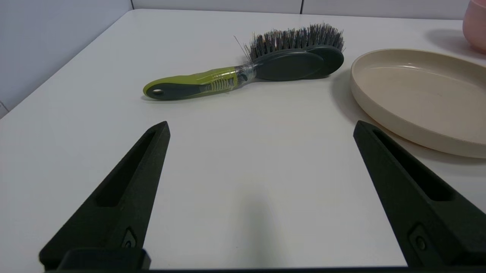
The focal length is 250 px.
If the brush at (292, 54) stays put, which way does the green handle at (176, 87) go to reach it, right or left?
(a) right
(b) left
(a) right
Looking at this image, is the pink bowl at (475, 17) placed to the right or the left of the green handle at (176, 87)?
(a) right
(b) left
(a) right
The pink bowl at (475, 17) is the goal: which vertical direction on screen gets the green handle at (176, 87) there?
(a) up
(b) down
(a) up
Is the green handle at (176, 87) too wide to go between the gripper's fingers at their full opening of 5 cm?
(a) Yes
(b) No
(b) No
